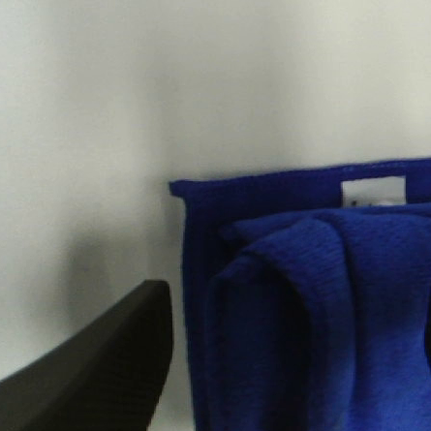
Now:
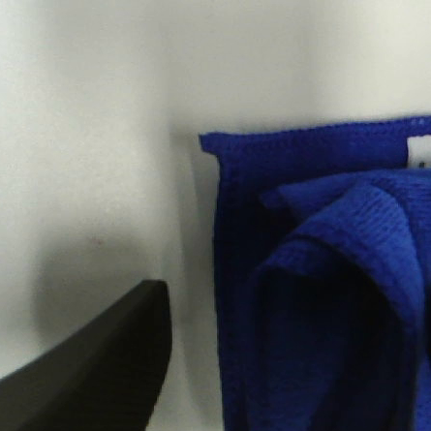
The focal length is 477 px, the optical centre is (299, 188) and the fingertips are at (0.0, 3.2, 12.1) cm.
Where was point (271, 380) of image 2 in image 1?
[228, 382]
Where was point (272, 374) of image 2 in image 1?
[230, 373]
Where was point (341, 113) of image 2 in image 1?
[288, 163]
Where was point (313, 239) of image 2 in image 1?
[259, 260]
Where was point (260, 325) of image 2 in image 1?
[218, 336]
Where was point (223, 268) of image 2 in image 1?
[190, 291]
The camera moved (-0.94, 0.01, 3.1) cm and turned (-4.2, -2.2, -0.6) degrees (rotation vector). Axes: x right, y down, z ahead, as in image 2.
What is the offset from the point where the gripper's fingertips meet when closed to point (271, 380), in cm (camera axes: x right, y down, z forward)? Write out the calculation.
Same point in image 1: (228, 382)
Lens distortion: small
With the camera's turn undone = (228, 382) rotated by (4.2, 2.2, 0.6) degrees = (246, 341)
Parallax in y = 341 - 380 = -39 px
Pixels from centre = 341 - 188 = 153 px
Depth = (focal length * move down - pixels from centre * move ahead) / parallax = (477 * 0.01 - 153 * 3.1) / (-39) = (4.77 - 474.3) / (-39) = -469.53 / (-39) = 12.0 cm
Right of the camera = (x - centre x) * depth / focal length = (271 - 299) * 12.0 / 477 = -0.7 cm
Down from the camera = (y - centre y) * depth / focal length = (380 - 188) * 12.0 / 477 = 4.8 cm
From the fingertips = (right, down, depth) - fingertips = (-0.7, 4.8, 12.0) - (0.0, 3.2, 12.1) = (-0.7, 1.6, -0.1) cm
Between the fingers? maybe
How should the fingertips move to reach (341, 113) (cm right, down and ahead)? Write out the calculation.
Same point in image 1: (288, 163)
Lens distortion: small
With the camera's turn undone = (288, 163) rotated by (4.2, 2.2, 0.6) degrees = (307, 128)
Parallax in x = 307 - 341 = -34 px
Pixels from centre = 307 - 299 = 8 px
Depth = (focal length * move right - pixels from centre * move ahead) / parallax = (477 * (-0.94) - 8 * 3.1) / (-34) = (-448.38 - 24.8) / (-34) = -473.18 / (-34) = 13.9 cm
Right of the camera = (x - centre x) * depth / focal length = (341 - 299) * 13.9 / 477 = 1.2 cm
Down from the camera = (y - centre y) * depth / focal length = (113 - 188) * 13.9 / 477 = -2.2 cm
From the fingertips = (right, down, depth) - fingertips = (1.2, -2.2, 13.9) - (0.0, 3.2, 12.1) = (1.2, -5.4, 1.8) cm
Between the fingers? no
